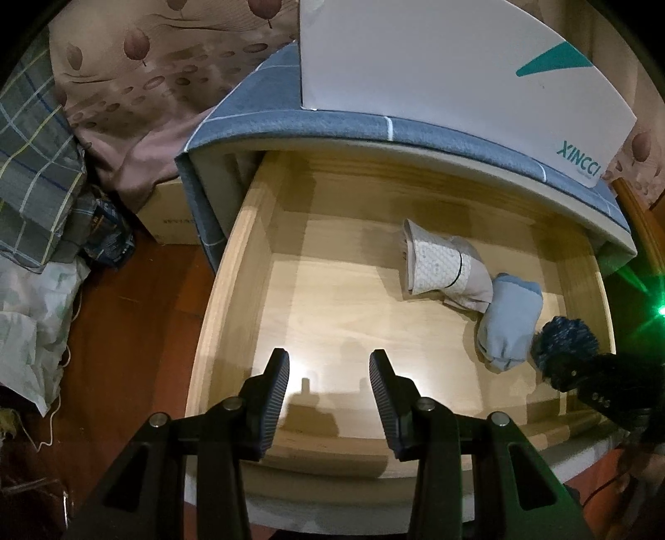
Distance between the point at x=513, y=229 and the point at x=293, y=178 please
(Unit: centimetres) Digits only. 29.5
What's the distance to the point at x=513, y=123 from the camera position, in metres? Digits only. 0.118
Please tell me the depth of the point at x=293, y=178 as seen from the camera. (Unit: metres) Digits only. 0.276
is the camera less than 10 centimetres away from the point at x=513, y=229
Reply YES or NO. NO
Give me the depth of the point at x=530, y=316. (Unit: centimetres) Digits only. 18.6
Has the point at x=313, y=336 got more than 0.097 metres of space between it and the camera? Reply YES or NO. YES
